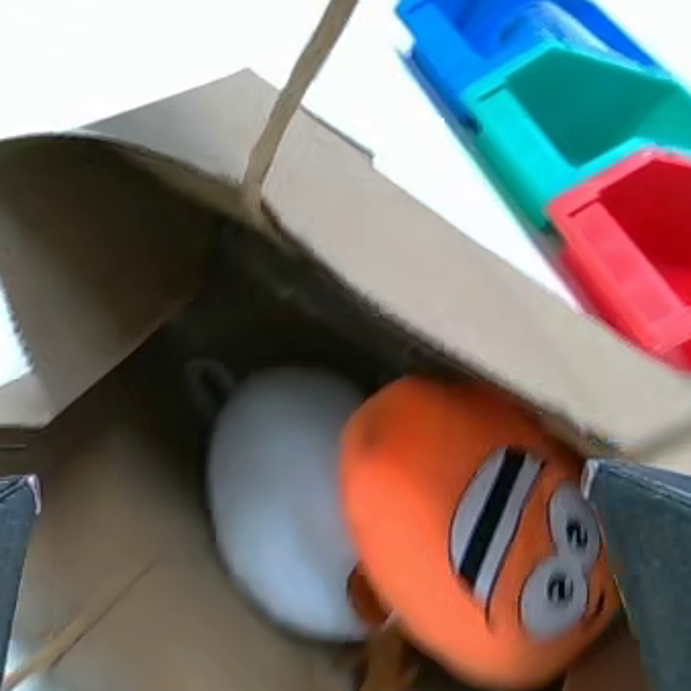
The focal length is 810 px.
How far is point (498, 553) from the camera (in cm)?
18.2
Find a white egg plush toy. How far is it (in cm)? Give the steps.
Position in the image: (274, 457)
Edges: (284, 367), (288, 628)
Size in the image = √((288 − 284)² + (628 − 367)²) = 261 px
True size ≈ 7.6 cm
Depth = focal length × true size ÷ size in the image = 810 × 7.6 ÷ 261 = 23.6 cm
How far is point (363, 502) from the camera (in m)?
0.19
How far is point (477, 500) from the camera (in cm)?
18.5
